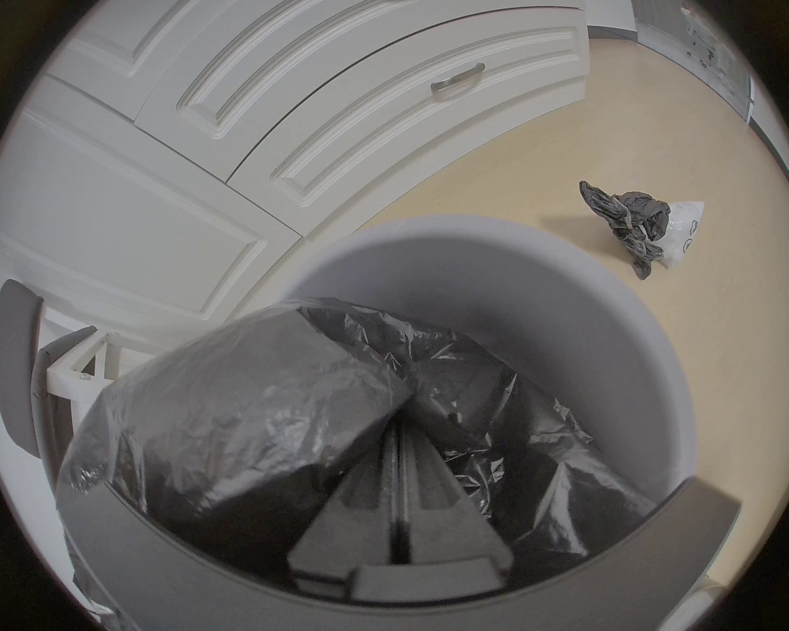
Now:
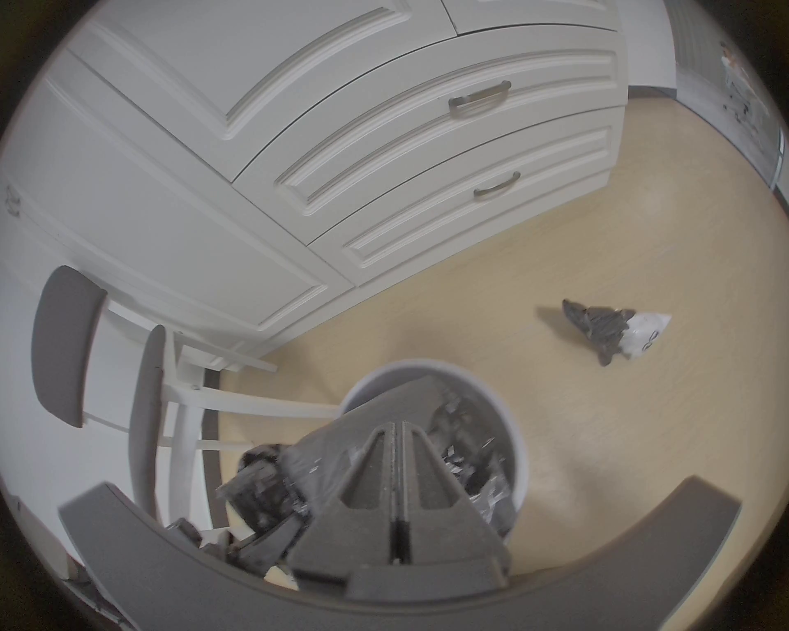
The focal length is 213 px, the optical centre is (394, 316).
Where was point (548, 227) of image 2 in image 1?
[530, 137]
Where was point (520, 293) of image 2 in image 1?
[515, 205]
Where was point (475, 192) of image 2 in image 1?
[433, 87]
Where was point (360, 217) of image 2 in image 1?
[287, 130]
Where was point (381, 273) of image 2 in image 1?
[332, 214]
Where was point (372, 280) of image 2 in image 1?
[322, 226]
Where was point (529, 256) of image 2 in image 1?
[515, 166]
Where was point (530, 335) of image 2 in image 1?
hidden
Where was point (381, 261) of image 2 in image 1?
[327, 193]
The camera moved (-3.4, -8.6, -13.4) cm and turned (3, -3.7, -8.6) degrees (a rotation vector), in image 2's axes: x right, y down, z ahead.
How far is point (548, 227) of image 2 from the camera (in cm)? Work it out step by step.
Same point in image 1: (530, 137)
Lens distortion: too large to triangulate
Depth ≈ 44.9 cm
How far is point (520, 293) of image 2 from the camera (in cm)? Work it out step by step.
Same point in image 1: (515, 205)
Lens distortion: too large to triangulate
Depth ≈ 43.4 cm
